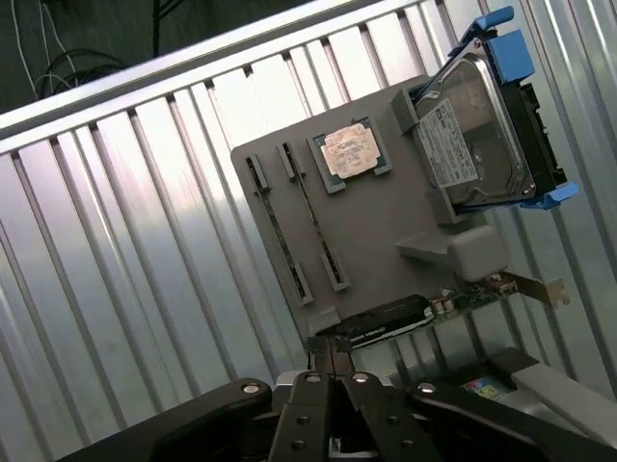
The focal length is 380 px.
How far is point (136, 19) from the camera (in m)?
1.204
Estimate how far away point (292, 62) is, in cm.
37.1
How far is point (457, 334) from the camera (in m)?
0.376
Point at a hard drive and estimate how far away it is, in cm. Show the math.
Position in the image: (487, 151)
Edges: (452, 58), (506, 202)
Apparent size = √((506 − 452)² + (202 − 58)²) = 154 px
Physical size ≈ 10.2 cm
Distance from the camera = focal length × physical size ÷ apparent size = 380 × 10.2 ÷ 154 = 25.2 cm
